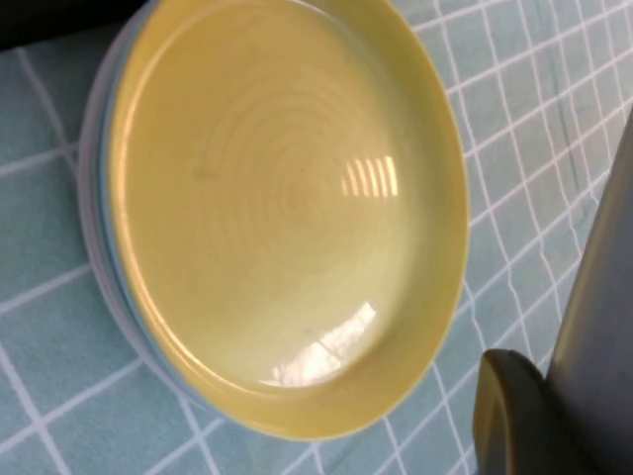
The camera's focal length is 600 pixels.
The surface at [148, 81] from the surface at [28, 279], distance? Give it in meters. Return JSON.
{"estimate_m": 0.082}
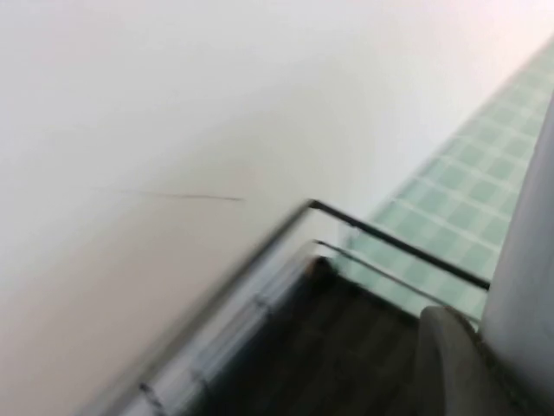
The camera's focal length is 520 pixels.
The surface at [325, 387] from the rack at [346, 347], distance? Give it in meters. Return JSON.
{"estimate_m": 0.048}
